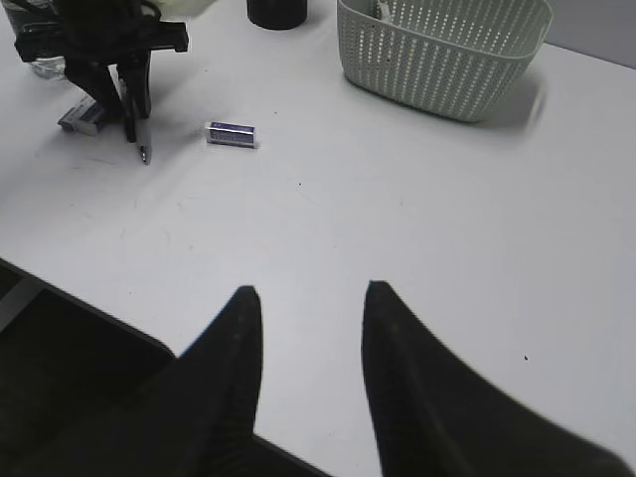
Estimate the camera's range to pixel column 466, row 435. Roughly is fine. Approximately 0.06 m
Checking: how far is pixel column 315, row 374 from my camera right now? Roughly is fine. Approximately 0.34 m
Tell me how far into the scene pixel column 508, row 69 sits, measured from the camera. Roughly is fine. Approximately 0.44 m
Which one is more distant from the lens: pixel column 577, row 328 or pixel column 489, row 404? Pixel column 577, row 328
